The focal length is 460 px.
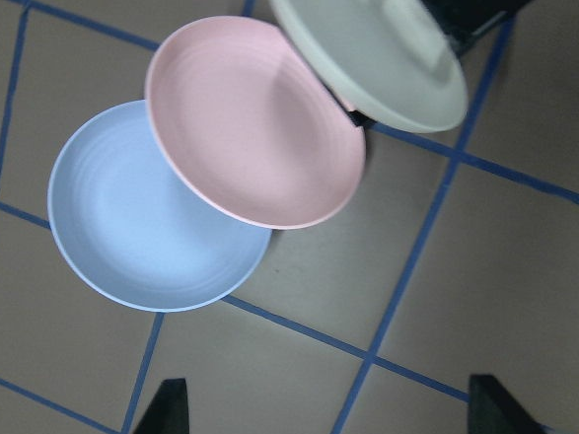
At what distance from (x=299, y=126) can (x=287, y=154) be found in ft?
0.096

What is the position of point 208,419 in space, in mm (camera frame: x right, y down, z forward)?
(-98, 245, 551)

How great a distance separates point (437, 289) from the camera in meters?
0.482

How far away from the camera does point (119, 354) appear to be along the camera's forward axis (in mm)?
551

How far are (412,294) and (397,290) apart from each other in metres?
0.017

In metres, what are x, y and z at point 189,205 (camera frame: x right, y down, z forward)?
(-0.104, -0.012, 0.479)

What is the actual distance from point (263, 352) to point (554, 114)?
0.388 m

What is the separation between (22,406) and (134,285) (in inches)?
11.66

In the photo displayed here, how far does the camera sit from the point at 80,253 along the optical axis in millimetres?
429

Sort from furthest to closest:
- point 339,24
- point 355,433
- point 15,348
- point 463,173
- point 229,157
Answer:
point 15,348
point 355,433
point 463,173
point 229,157
point 339,24

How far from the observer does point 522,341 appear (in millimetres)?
479

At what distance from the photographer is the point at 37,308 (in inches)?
21.91

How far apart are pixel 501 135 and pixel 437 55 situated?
0.341ft

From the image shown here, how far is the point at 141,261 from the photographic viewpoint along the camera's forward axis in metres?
0.471

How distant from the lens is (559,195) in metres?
0.446

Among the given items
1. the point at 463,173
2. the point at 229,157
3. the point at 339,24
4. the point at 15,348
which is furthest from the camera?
the point at 15,348

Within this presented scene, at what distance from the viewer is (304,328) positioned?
1.682ft

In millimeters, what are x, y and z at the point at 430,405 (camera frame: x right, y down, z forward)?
(158, 211, 509)

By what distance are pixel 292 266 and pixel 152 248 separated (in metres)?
0.150

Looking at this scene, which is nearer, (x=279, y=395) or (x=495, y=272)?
(x=495, y=272)

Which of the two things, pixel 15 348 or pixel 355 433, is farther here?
pixel 15 348

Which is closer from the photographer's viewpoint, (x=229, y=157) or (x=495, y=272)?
(x=229, y=157)

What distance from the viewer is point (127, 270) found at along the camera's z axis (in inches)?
18.16
